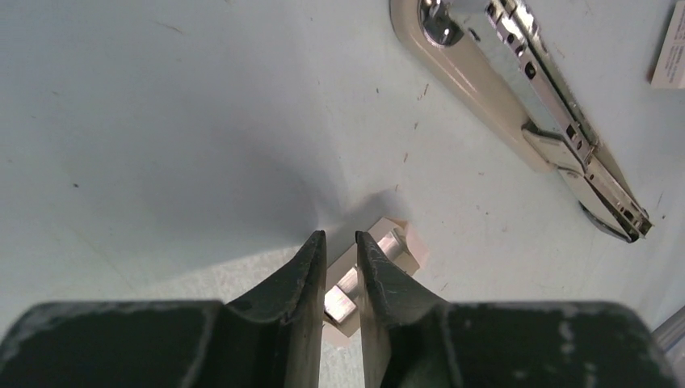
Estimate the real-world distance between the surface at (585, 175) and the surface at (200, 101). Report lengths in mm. About 211 millimetres.
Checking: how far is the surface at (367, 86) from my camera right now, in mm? Roughly 140 millimetres from the viewpoint.
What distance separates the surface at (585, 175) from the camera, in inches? Around 8.0 inches.
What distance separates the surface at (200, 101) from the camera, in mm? The camera is 112 millimetres from the surface at (200, 101).
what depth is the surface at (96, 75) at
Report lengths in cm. Roughly 9.7 centimetres from the viewpoint.
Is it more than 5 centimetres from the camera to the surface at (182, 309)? no
